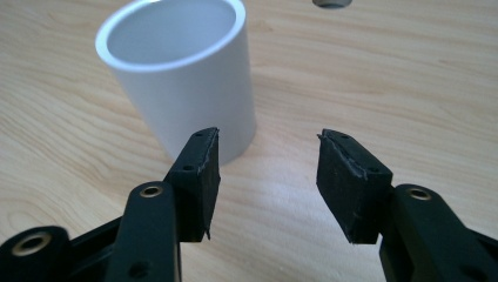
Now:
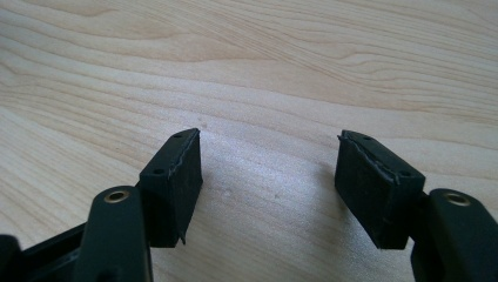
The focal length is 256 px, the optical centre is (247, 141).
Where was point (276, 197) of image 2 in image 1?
[281, 267]
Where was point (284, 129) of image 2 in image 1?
[288, 214]
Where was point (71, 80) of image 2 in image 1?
[145, 174]
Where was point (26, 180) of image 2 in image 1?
hidden
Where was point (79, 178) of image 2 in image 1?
hidden
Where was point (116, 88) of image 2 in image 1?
hidden
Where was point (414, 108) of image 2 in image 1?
hidden
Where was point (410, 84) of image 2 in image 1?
hidden
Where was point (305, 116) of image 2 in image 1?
[304, 204]
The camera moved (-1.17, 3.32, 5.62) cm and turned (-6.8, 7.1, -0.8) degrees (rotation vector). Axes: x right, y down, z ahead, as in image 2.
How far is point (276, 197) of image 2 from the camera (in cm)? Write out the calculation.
In image 1: (281, 267)
Lens distortion: small
Without the rotation = (281, 267) rotated by (6.8, -7.1, 0.8) degrees = (247, 231)
Disparity in y = 231 - 197 = 34 px
Pixels from centre = 231 - 141 = 90 px
Depth = (focal length * move down - pixels from centre * move ahead) / disparity = (256 * 3.32 - 90 * 5.62) / 34 = (849.92 - 505.8) / 34 = 344.12 / 34 = 10.1 cm
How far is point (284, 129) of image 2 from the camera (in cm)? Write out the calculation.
In image 1: (288, 214)
Lens distortion: small
Without the rotation = (288, 214) rotated by (6.8, -7.1, 0.8) degrees = (254, 182)
Disparity in y = 182 - 129 = 53 px
Pixels from centre = 182 - 141 = 41 px
Depth = (focal length * move down - pixels from centre * move ahead) / disparity = (256 * 3.32 - 41 * 5.62) / 53 = (849.92 - 230.42) / 53 = 619.5 / 53 = 11.7 cm
